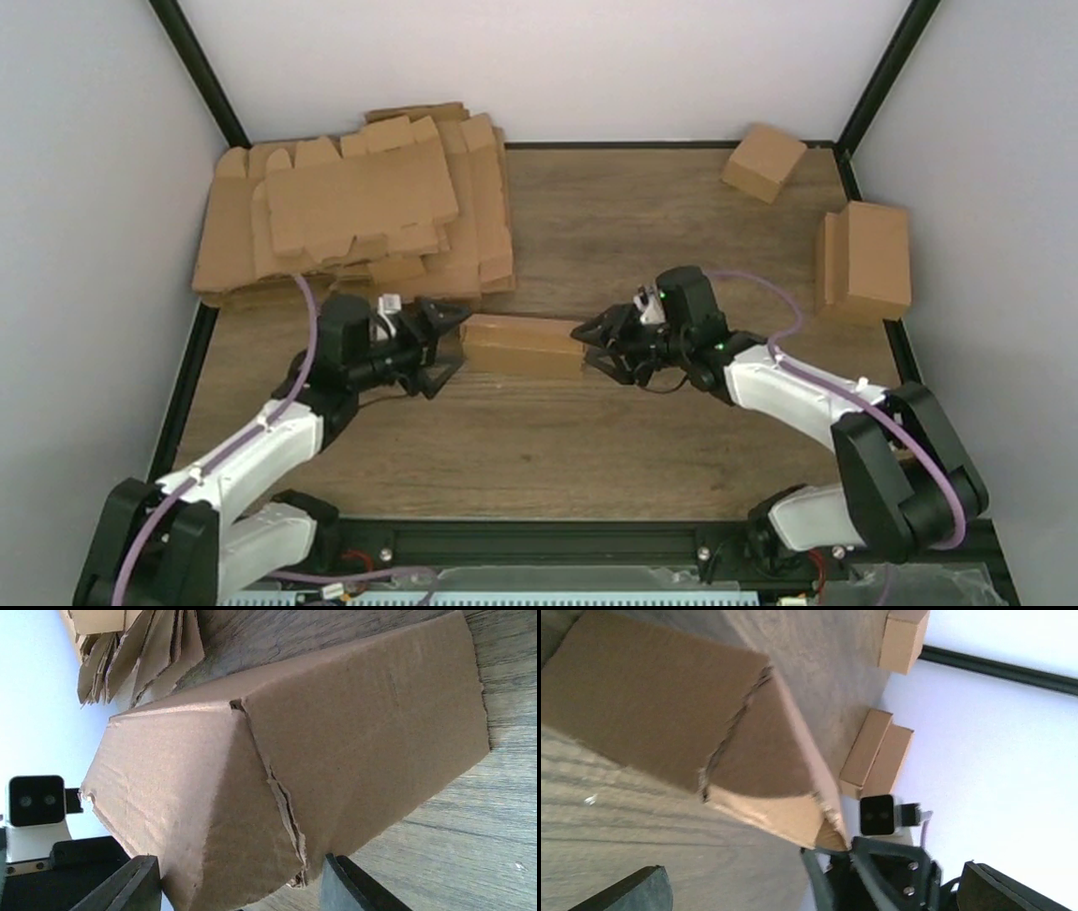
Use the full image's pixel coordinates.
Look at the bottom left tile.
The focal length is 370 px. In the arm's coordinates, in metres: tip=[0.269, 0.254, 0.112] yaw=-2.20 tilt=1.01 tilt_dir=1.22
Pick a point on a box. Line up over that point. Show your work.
Box: pixel (312, 763)
Spot straight below the gripper: (241, 876)
Offset right in the picture: about -0.002 m
Offset up in the picture: about 0.025 m
Picture right, in the arm's axes = (cos(yaw), sin(yaw)) = (cos(-2.20), sin(-2.20)) = (-0.589, -0.808)
Picture up, in the arm's axes = (-sin(yaw), cos(yaw)) = (0.808, -0.589)
Move = offset right * picture right + offset up * picture up = -0.002 * (-0.589, -0.808) + 0.025 * (0.808, -0.589) = (0.021, -0.013) m
New position = tip + move = (0.269, 0.254) + (0.021, -0.013) = (0.290, 0.241) m
Length of the move = sqrt(0.021^2 + (-0.013)^2) = 0.025 m
Already lined up (within 0.02 m)? 0.025 >= 0.02, so no
